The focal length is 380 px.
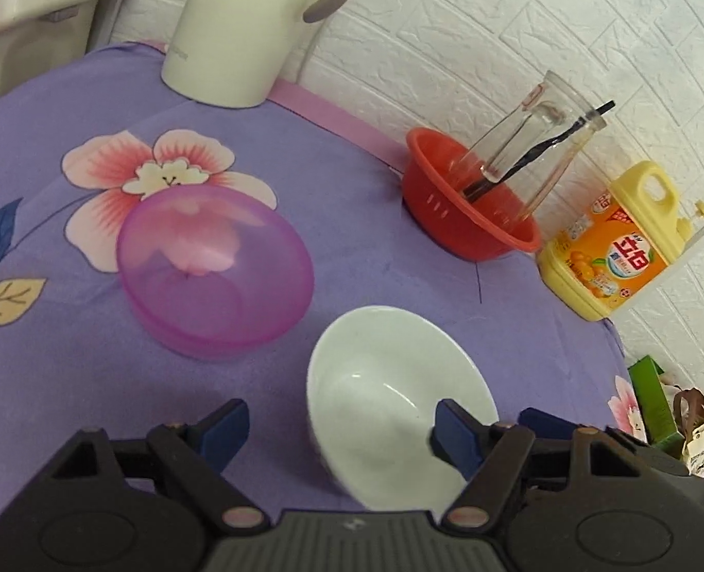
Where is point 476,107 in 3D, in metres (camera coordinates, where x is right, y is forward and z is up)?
(0.156, 0.435, 0.229)

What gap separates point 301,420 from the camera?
0.627 ft

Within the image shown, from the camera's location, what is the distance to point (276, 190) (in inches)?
11.80

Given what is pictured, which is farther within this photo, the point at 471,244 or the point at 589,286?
the point at 589,286

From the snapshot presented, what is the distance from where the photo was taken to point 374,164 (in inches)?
16.57

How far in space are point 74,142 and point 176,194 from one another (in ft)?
0.45

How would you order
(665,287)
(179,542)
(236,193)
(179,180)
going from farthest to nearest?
(665,287), (179,180), (236,193), (179,542)

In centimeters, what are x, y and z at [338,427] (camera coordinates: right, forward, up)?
(-0.7, 18.6, -7.2)

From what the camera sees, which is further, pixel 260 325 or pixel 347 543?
pixel 260 325

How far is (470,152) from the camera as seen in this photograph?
35.0cm

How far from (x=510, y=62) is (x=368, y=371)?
16.18 inches

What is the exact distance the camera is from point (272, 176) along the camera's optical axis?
0.31 meters

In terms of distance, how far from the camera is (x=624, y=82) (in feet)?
1.16

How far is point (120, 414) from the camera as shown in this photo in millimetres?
145

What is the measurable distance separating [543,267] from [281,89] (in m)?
0.41

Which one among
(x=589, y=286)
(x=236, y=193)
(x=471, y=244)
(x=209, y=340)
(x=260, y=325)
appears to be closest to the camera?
(x=209, y=340)

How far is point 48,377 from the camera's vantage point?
0.13 meters

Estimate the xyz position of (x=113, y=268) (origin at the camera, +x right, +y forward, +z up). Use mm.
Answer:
(-134, 186, 12)

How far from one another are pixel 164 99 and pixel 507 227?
1.217 ft

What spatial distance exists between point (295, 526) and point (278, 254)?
16.9 cm

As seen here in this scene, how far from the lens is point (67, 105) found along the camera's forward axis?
0.24 meters

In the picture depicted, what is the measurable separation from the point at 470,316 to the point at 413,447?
0.16m

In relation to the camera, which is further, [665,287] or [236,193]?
[665,287]
